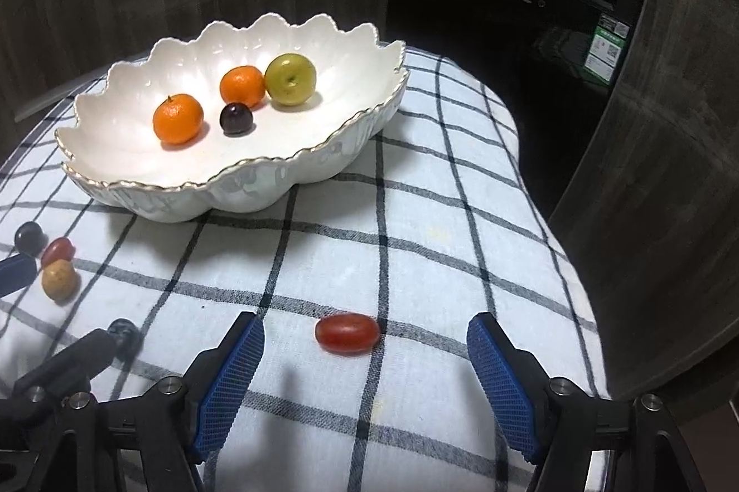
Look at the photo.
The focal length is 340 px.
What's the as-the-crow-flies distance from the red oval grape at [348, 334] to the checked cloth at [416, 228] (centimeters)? 8.4
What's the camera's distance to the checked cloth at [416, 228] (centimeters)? 20.7
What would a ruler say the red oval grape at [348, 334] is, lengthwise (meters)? 0.030
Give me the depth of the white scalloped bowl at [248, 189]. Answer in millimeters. 157
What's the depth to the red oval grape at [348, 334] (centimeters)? 14.8
